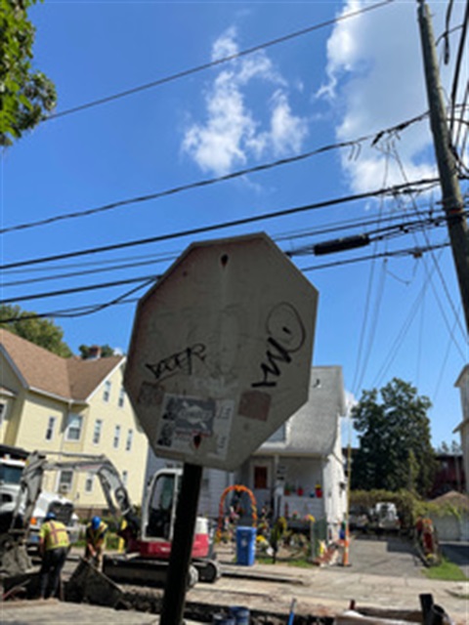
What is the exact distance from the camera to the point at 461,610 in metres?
9.12

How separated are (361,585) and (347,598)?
236 cm

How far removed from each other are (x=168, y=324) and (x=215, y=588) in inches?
441

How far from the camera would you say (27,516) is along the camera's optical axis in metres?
13.1

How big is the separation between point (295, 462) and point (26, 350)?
17.3 meters

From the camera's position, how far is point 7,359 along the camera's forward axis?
83.1 ft

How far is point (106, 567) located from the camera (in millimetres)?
11727

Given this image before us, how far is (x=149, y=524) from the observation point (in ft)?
42.1

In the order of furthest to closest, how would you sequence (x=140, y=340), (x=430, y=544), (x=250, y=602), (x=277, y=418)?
(x=430, y=544) → (x=250, y=602) → (x=140, y=340) → (x=277, y=418)

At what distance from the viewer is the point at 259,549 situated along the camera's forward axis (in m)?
19.0

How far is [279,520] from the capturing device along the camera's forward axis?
19078 millimetres

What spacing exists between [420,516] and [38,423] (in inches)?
887

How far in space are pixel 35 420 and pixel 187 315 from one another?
26011mm

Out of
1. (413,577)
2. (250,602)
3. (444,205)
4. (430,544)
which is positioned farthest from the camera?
(430,544)

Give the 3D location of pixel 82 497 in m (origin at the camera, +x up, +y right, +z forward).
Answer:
(-10.91, -8.95, 27.41)

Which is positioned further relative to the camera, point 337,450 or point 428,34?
point 337,450

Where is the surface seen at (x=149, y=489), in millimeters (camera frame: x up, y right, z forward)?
(-5003, -2385, 13125)

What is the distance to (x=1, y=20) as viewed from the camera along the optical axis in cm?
474

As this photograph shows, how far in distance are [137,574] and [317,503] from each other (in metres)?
13.3

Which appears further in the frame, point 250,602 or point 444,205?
point 250,602

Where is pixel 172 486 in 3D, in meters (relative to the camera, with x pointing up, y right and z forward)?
(-4.86, -1.73, 12.95)

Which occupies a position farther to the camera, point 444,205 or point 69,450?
point 69,450

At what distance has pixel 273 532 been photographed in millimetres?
17875
